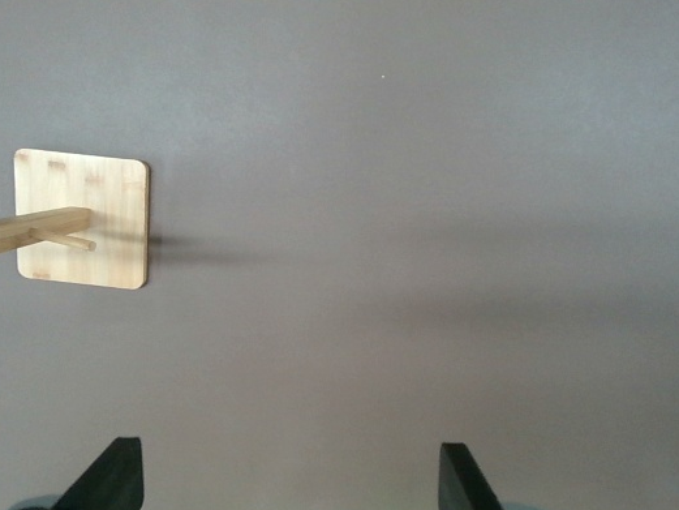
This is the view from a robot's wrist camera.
Query: Range to the point at (172, 298)? No need to be exact.
Result: 0.64 meters.
Query: Now find how far the point at (73, 201) is from the point at (172, 298). No need to be exact.
Result: 0.17 meters.
Query: What depth does the camera see the point at (356, 105) at? No need to be exact.
Result: 0.60 meters.
Query: Between the point at (256, 226) and the point at (460, 99), what's the distance? No need to be exact.
Result: 0.29 meters.
Query: Any idea how far the point at (541, 476) is from the point at (356, 105)? No need to be exact.
Result: 0.56 meters.
